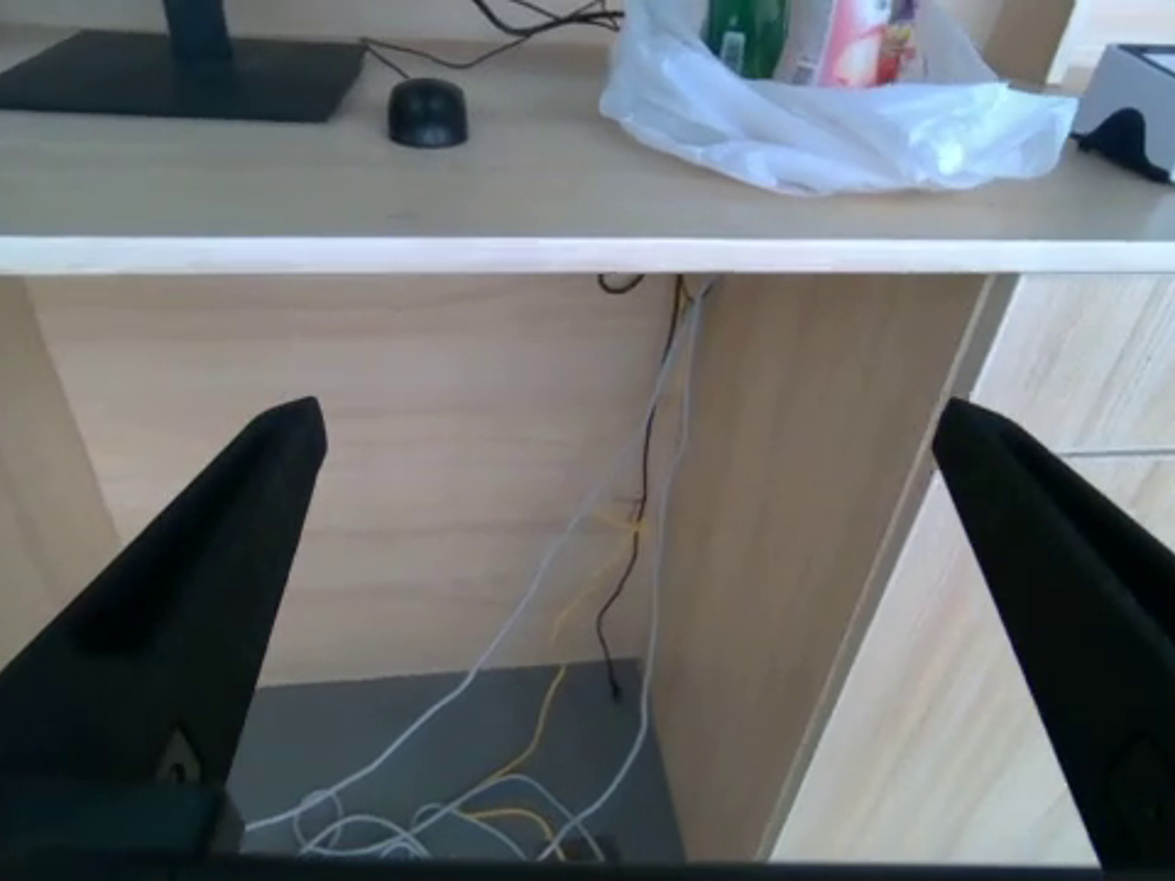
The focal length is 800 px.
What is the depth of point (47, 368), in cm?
82.9
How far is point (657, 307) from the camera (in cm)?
90.7
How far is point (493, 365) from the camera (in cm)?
92.6
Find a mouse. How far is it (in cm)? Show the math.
Location: (427, 108)
Edge pixels: (390, 113), (466, 113)
Apparent span = 466 - 390 = 76 px
Real span ≈ 4.7 cm
Depth = focal length × real span / apparent span = 800 × 4.7 / 76 = 49.5 cm
